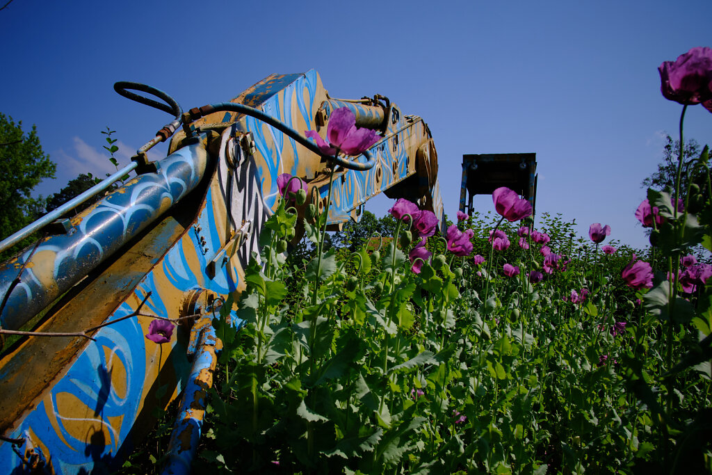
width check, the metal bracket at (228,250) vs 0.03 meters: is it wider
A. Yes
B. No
A
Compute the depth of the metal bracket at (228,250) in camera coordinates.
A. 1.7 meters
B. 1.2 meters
A
